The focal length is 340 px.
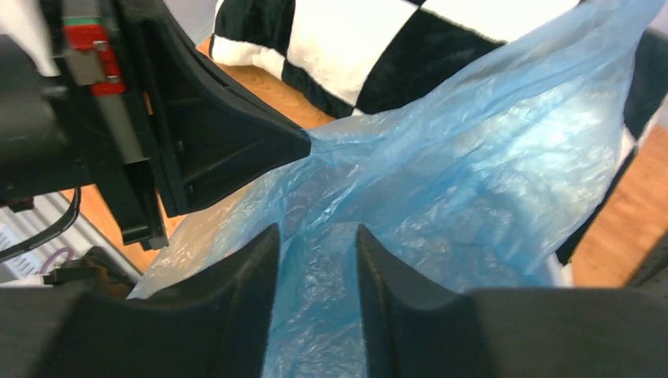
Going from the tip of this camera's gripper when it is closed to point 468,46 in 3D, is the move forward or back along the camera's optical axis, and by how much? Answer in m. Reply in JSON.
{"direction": "forward", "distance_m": 0.238}

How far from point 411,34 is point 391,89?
67mm

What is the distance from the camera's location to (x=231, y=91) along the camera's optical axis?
0.16 meters

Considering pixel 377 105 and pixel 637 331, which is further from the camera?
pixel 377 105

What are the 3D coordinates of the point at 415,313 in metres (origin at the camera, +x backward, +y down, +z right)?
(-0.043, 0.016, 0.011)

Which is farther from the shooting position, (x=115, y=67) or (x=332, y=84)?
(x=332, y=84)

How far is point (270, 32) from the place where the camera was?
509 mm

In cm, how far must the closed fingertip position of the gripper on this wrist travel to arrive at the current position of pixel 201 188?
6.2

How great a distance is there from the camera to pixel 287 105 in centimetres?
60.2

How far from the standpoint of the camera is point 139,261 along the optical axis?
0.53 metres

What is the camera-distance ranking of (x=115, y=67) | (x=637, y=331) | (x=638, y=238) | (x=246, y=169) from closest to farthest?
(x=637, y=331) < (x=115, y=67) < (x=246, y=169) < (x=638, y=238)

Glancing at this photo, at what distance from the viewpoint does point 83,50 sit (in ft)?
0.28

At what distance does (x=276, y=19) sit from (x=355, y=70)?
151 millimetres

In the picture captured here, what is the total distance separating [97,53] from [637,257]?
26.16 inches

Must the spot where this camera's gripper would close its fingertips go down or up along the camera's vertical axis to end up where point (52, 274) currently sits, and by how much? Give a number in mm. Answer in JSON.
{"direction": "down", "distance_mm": 84}

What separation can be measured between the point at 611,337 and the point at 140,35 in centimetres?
12.1

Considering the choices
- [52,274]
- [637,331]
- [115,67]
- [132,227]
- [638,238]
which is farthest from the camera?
[638,238]

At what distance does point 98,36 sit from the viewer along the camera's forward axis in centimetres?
8.6

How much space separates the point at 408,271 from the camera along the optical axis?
0.310 ft

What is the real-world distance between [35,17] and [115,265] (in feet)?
1.78

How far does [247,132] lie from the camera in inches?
6.36

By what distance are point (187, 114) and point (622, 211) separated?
63.1 centimetres

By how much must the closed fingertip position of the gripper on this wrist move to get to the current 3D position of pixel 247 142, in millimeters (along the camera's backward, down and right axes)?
(-17, -41, -35)

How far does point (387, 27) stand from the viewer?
0.41 meters

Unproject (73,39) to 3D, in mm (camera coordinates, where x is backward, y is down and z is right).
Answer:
(-84, -37, -64)

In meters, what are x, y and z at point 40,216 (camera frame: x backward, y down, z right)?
(-0.567, 0.049, -0.491)
